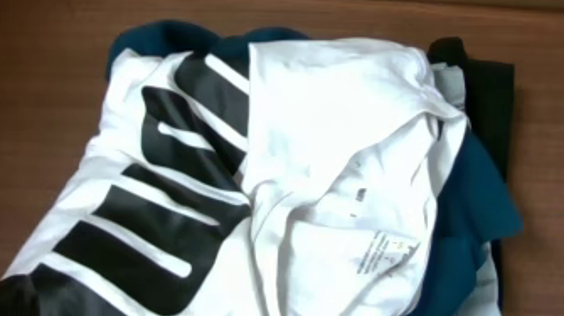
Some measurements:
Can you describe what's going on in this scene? A loose pile of clothing lies on a brown surface that looks like wood. On top is a crumpled white garment with a bold black design and some small printed text on its inside. Dark teal-blue, black and pale grey fabric shows from underneath.
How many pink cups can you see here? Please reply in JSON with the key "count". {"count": 0}
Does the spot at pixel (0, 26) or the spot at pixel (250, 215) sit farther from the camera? The farther one is the spot at pixel (0, 26).
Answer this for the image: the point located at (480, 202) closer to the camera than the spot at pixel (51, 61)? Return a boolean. true
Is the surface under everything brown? Yes, it's brown.
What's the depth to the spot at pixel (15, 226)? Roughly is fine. I'd estimate 460 millimetres.
